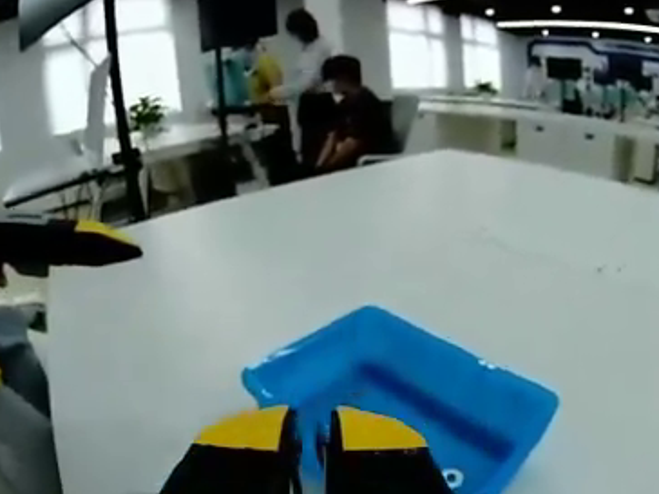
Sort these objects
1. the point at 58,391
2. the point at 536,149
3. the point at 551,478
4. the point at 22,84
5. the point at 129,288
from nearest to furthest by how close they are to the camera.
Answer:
the point at 551,478, the point at 58,391, the point at 129,288, the point at 536,149, the point at 22,84

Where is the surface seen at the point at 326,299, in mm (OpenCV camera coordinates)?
(-3, 58, 418)

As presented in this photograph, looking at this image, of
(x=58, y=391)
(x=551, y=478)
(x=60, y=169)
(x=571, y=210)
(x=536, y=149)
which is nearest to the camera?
(x=551, y=478)

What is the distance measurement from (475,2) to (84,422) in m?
6.65

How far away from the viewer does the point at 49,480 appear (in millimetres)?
191

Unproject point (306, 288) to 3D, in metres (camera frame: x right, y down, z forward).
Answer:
(-0.026, 0.048, 0.442)

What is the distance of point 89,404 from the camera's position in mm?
262

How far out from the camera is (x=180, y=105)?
3.86m

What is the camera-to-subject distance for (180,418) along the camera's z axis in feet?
0.85

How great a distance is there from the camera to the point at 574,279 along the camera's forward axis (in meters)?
0.41

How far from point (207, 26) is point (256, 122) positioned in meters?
0.73

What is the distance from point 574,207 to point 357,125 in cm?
161.5

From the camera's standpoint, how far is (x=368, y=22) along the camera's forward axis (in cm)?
384.0

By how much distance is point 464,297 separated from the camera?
39.9cm

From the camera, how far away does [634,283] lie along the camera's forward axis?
0.38m

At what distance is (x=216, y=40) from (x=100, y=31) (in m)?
2.65

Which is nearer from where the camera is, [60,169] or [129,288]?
[129,288]

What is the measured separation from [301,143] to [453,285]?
214.3cm

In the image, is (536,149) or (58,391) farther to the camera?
(536,149)

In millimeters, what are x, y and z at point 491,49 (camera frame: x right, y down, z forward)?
(2812, -3294, 5481)

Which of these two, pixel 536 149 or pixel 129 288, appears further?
pixel 536 149

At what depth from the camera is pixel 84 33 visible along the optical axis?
9.701 feet

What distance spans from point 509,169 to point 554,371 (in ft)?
2.62
